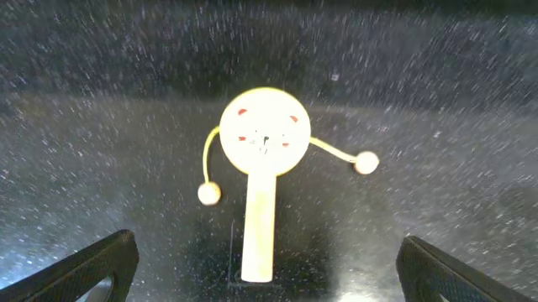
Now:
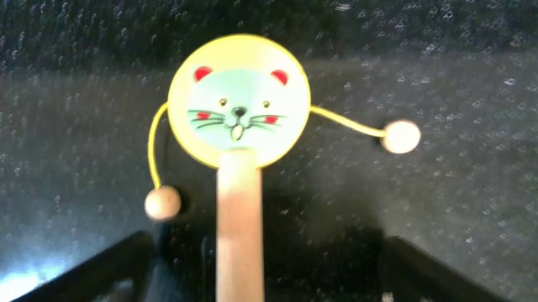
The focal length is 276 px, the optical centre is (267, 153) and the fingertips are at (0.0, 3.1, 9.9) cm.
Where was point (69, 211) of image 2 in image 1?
[140, 195]
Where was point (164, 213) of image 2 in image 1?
[209, 200]
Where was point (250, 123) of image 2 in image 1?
[271, 146]
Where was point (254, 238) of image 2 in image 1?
[270, 220]
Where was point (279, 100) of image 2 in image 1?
[291, 133]
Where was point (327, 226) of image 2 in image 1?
[316, 218]
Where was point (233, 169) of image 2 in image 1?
[259, 175]
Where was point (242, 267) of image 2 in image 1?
[262, 234]
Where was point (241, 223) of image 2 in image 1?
[263, 209]
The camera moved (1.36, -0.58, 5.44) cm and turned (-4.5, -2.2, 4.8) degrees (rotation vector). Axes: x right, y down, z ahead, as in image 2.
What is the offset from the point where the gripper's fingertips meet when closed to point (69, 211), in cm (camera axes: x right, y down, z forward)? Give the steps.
In image 1: (140, 195)
Lens distortion: small
Corrected for the turn = (140, 195) rotated by (4.5, 2.2, -4.8) degrees = (157, 182)
Shift in x = 157 - 69 = 88 px
Pixels from centre = 157 - 267 = -110 px
Depth = (focal length · move right - pixels from centre · move ahead) / shift = (276 · 1.36 - (-110) · 5.44) / 88 = (375.36 - (-598.4)) / 88 = 973.76 / 88 = 11.1 cm
Right of the camera ≈ -8.1 cm
Down from the camera ≈ 2.4 cm
From the fingertips = (right, down, depth) - fingertips = (-8.1, 2.4, 11.1) - (0.0, 3.1, 9.9) = (-8.1, -0.7, 1.2) cm
Between the fingers? no
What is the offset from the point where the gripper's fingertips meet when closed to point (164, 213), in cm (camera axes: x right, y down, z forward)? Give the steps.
In image 1: (209, 200)
Lens distortion: small
Corrected for the turn = (209, 200) rotated by (4.5, 2.2, -4.8) degrees = (224, 182)
Shift in x = 224 - 164 = 60 px
Pixels from centre = 224 - 267 = -43 px
Depth = (focal length · move right - pixels from centre · move ahead) / shift = (276 · 1.36 - (-43) · 5.44) / 60 = (375.36 - (-233.92)) / 60 = 609.28 / 60 = 10.2 cm
Right of the camera = (x - centre x) · depth / focal length = (164 - 267) · 10.2 / 276 = -3.8 cm
Down from the camera = (y - centre y) · depth / focal length = (213 - 153) · 10.2 / 276 = 2.2 cm
From the fingertips = (right, down, depth) - fingertips = (-3.8, 2.2, 10.2) - (0.0, 3.1, 9.9) = (-3.8, -0.9, 0.3) cm
Between the fingers? maybe
